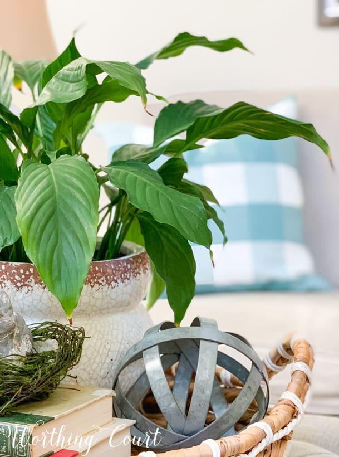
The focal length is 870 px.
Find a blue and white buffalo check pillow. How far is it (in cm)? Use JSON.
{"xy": [245, 209], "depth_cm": 176.6}
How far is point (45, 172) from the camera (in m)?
0.810
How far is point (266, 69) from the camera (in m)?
2.129
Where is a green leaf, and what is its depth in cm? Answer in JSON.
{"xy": [232, 124], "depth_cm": 92.4}
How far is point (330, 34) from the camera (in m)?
2.096
